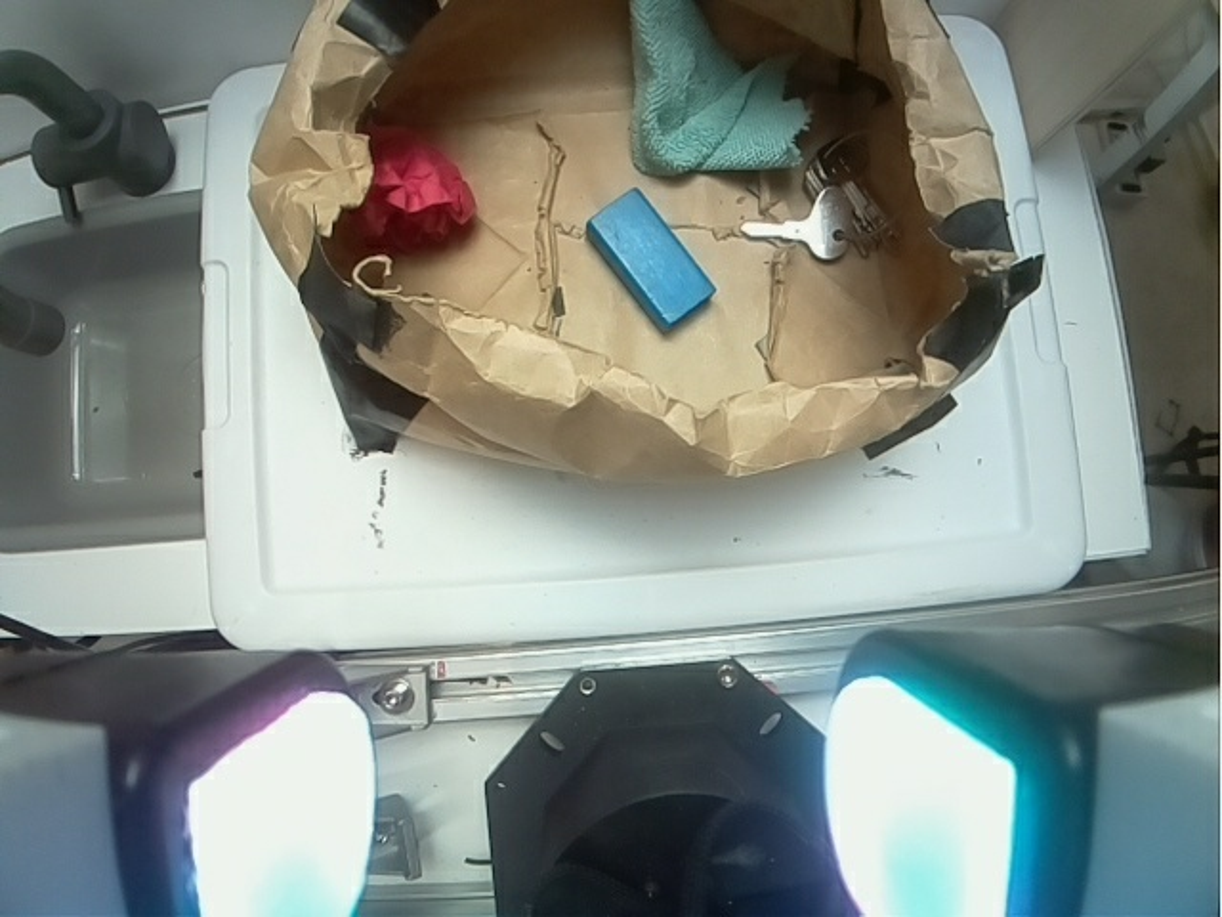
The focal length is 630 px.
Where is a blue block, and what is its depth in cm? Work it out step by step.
Pixel: (646, 256)
Edge pixels: (607, 205), (691, 312)
Size in the image = √((691 - 607)² + (312 - 205)²) = 136 px
Physical size ≈ 6.2 cm
Distance = focal length · physical size / size in the image = 630 · 6.2 / 136 = 28.7 cm
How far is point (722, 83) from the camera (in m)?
0.29
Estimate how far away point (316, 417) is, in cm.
29.3
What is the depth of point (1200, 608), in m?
0.28
